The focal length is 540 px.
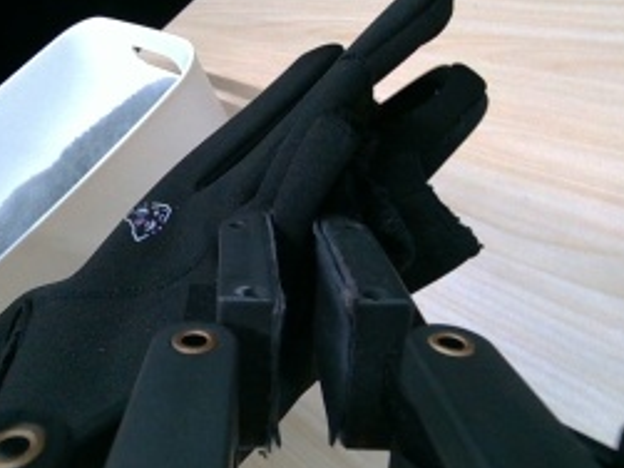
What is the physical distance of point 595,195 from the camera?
0.295 meters

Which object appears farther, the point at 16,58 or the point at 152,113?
the point at 16,58

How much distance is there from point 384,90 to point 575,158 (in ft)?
0.457

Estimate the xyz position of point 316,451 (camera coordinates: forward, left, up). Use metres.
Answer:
(0.263, -0.001, -0.103)

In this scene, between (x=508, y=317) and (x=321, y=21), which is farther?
(x=321, y=21)

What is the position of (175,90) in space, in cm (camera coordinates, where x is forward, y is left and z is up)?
(31.9, 8.4, 8.7)

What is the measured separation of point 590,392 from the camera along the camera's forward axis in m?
0.244

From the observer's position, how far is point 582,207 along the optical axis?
0.965 feet

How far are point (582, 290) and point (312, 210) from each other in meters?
0.212

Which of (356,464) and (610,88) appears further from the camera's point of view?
(610,88)

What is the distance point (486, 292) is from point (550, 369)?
1.81 inches

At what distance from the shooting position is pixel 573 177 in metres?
0.306

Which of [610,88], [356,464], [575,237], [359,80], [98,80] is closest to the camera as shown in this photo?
[359,80]

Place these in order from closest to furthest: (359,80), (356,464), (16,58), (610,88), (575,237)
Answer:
(359,80), (356,464), (575,237), (610,88), (16,58)

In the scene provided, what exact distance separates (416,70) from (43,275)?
289 mm

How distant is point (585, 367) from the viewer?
0.250 m

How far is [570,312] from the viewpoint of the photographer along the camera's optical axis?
0.265m

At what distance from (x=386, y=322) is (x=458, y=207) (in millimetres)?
257

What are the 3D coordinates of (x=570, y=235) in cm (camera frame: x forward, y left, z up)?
(28.7, -12.6, 0.0)

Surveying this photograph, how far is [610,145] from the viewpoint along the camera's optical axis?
1.018 feet

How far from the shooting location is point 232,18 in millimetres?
547

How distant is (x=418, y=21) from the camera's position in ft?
0.409

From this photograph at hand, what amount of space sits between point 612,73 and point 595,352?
17.6 cm
